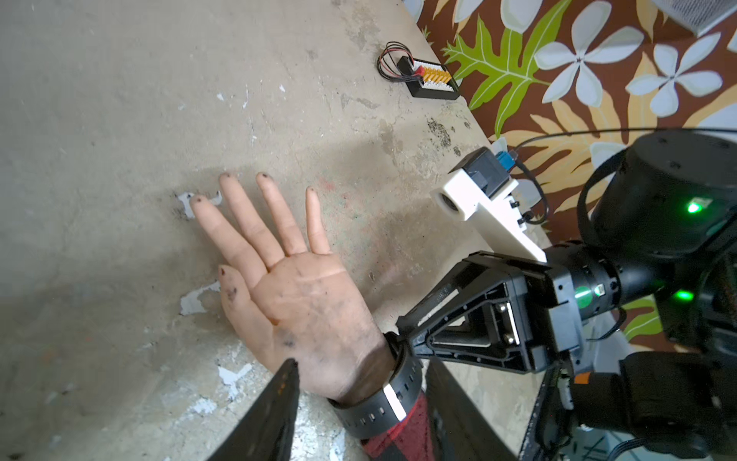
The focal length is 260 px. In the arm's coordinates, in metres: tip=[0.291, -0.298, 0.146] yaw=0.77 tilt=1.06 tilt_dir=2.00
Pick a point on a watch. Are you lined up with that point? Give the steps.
Watch: at (380, 412)
Where the gripper would land if it went straight down: (278, 374)
Error right in the image ~ 0.048 m
Error up in the image ~ -0.019 m
Image right, in the arm's axes = (cos(yaw), sin(yaw)) = (cos(0.77), sin(0.77)) = (0.718, 0.696)
Image up, in the arm's axes = (-sin(yaw), cos(yaw)) = (-0.696, 0.718)
Move = error right * image right + error up * image up = 0.048 * (0.718, 0.696) + (-0.019) * (-0.696, 0.718) = (0.048, 0.020) m
New position = tip + move = (0.291, -0.298) + (0.048, 0.020) = (0.339, -0.278) m
Length of the move = sqrt(0.048**2 + 0.020**2) = 0.052 m
Lined up (within 0.02 m)? 0.052 >= 0.02, so no
